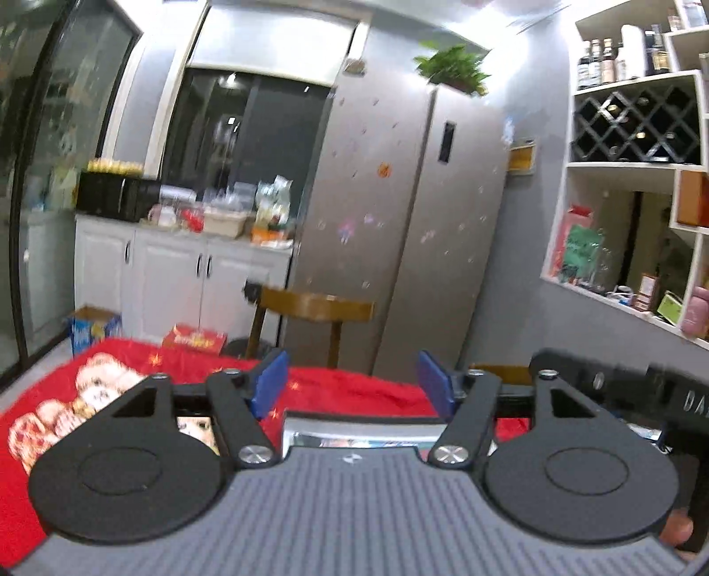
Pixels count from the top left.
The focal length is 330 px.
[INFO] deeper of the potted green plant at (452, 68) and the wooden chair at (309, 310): the potted green plant
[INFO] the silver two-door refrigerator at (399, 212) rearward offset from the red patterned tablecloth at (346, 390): 2.9 ft
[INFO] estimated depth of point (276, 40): 6.0 ft
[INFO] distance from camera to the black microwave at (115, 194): 4.9 ft
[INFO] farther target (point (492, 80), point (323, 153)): point (492, 80)
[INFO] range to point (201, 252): 5.5 ft
